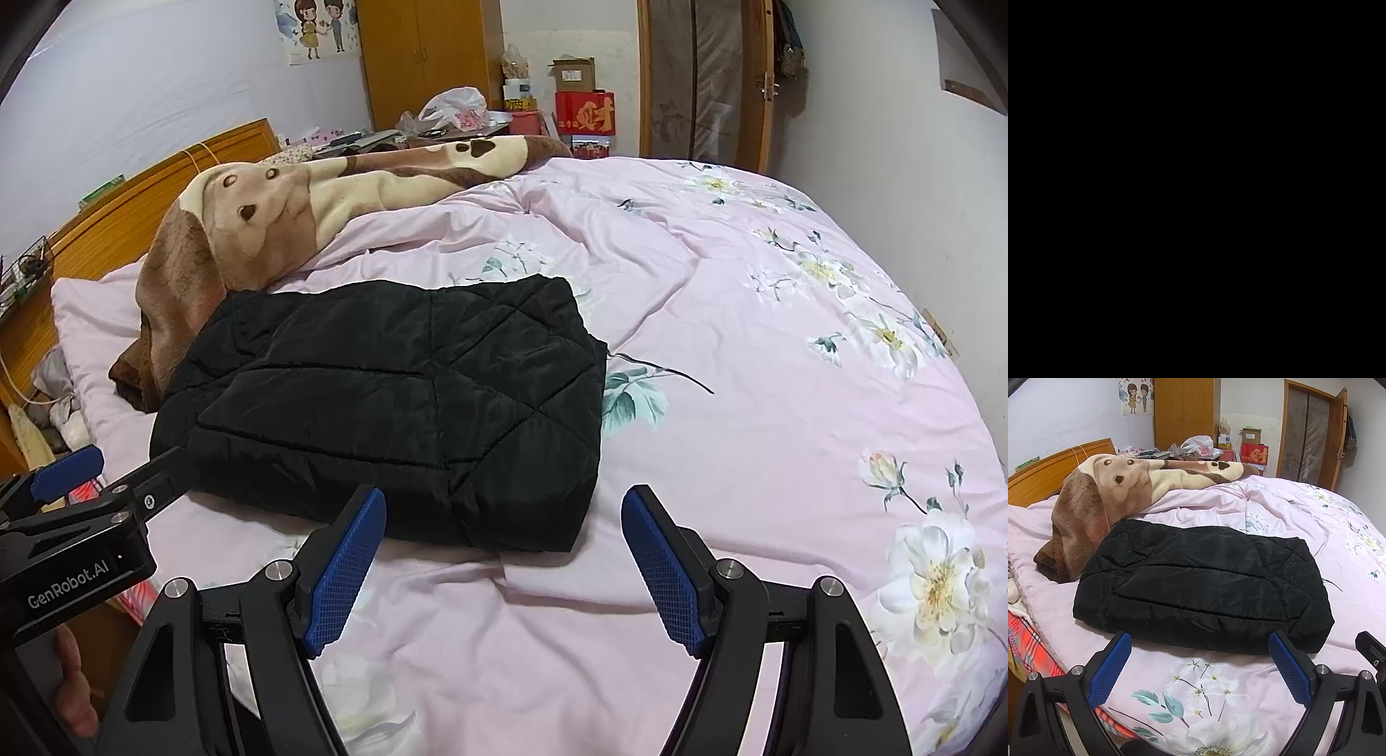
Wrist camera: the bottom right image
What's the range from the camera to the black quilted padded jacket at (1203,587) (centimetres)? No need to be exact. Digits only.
29
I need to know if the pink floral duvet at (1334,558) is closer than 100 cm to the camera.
yes
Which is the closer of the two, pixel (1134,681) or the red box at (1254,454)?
pixel (1134,681)
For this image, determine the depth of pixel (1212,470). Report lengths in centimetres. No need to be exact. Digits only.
95
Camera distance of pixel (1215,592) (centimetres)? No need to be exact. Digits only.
28
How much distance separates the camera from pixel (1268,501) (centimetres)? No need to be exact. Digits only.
72
